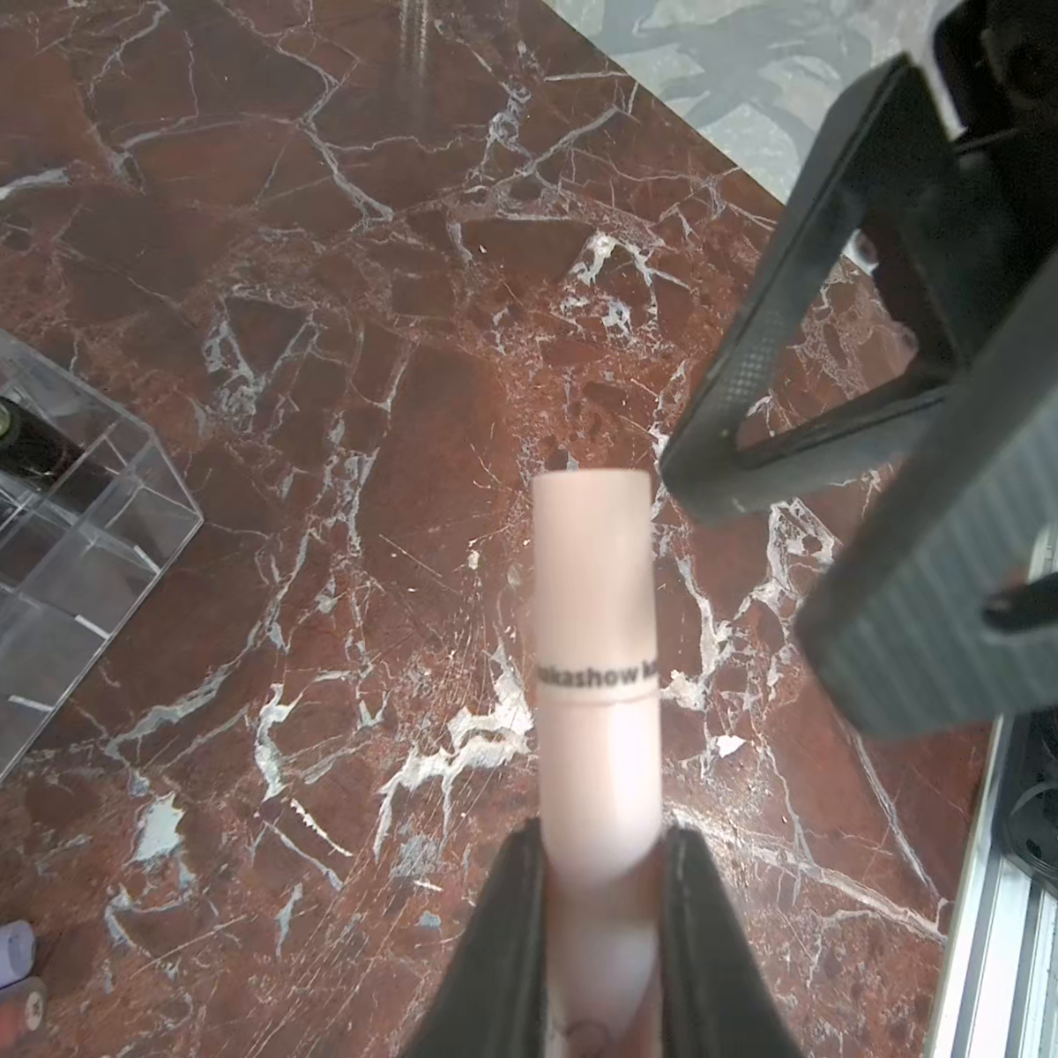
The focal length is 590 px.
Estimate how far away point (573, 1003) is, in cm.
8.1
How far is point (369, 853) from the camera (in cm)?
24.2
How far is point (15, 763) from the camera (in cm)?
21.6
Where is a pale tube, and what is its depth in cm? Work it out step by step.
Pixel: (598, 648)
Edge pixels: (538, 764), (659, 762)
Span in the image = √((659 - 538)² + (764 - 762)²) = 121 px
Real span ≈ 1.8 cm
Distance = focal length × real span / span in the image = 590 × 1.8 / 121 = 8.8 cm
